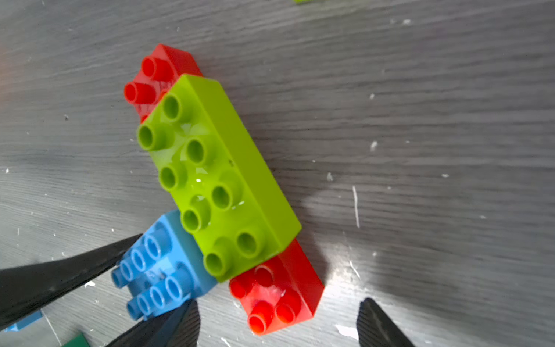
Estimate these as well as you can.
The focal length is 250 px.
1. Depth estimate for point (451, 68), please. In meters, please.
0.081 meters
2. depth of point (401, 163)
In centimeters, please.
9.4 centimeters
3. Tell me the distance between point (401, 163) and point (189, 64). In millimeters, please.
104 millimeters
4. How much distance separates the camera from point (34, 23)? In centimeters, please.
18.0 centimeters
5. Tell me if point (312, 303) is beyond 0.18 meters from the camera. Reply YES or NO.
NO
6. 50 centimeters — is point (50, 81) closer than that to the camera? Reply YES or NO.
YES
